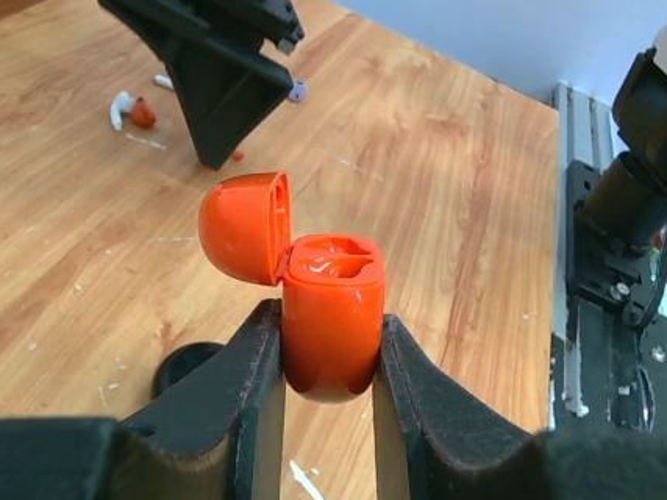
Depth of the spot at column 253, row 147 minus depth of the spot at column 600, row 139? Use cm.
Approx. -23.5cm
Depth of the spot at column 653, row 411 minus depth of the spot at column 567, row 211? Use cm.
Approx. -15.0cm
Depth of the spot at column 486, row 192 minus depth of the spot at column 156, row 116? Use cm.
Approx. 8.0cm
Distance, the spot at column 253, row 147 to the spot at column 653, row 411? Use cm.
Approx. 31.3cm
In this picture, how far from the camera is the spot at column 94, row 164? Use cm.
Approx. 36.6cm
